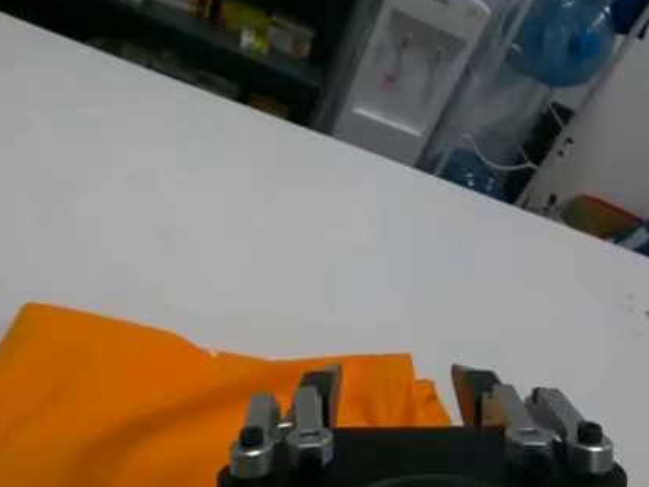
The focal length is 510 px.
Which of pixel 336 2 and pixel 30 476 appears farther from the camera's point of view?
pixel 336 2

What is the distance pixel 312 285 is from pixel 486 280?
203mm

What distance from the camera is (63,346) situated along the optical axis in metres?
0.304

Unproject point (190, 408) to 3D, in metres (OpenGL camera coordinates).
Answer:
(-0.075, -0.094, -0.298)

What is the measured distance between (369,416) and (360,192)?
284mm

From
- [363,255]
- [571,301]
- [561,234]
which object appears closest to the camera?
[363,255]

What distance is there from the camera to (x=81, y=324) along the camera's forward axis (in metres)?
0.318

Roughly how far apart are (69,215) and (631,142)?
2149mm

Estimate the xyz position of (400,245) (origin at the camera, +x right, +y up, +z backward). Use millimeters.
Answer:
(79, -2, -516)

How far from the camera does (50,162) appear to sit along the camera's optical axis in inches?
16.99

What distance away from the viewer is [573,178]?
81.60 inches

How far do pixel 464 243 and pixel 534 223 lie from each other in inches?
6.33

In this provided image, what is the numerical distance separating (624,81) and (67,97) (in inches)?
76.97

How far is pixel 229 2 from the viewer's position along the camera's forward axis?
5.685 ft

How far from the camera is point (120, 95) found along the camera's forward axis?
0.539 metres

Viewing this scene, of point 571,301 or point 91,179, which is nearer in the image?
point 91,179

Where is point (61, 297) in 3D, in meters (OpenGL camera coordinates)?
(-0.165, -0.035, -0.340)

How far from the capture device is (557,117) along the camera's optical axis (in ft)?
5.782

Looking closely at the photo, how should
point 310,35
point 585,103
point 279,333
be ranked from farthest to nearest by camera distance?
point 310,35 > point 585,103 > point 279,333

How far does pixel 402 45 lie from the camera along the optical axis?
149.0cm

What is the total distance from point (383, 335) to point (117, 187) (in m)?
0.248

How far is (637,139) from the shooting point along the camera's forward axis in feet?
6.376

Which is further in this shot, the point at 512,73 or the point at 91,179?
the point at 512,73
